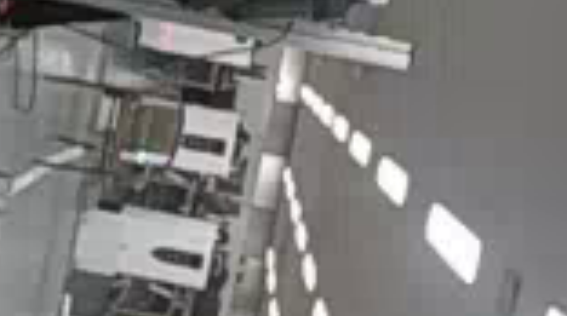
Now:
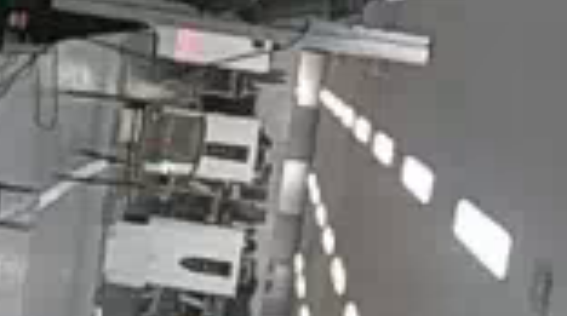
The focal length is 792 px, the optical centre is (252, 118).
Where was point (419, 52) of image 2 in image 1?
[401, 58]
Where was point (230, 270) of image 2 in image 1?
[201, 262]
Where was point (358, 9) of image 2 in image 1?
[341, 11]
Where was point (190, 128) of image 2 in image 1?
[169, 120]
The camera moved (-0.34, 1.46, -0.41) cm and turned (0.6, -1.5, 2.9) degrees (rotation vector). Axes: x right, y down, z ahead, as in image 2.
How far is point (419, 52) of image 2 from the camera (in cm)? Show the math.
Same point in image 1: (401, 58)
Lens distortion: small
With the camera's turn undone = (401, 58) rotated by (-0.6, 1.5, -2.9) degrees = (419, 58)
Parallax in y = 58 − 52 = 6 px, too small to triangulate
Depth by eye ≈ 240.3 cm
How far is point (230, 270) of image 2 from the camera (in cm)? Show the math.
Same point in image 1: (201, 262)
Lens distortion: small
With the camera's turn undone = (201, 262) rotated by (-0.6, 1.5, -2.9) degrees = (229, 272)
Parallax in y = 272 − 270 = 2 px, too small to triangulate
Depth by eye ≈ 616.6 cm
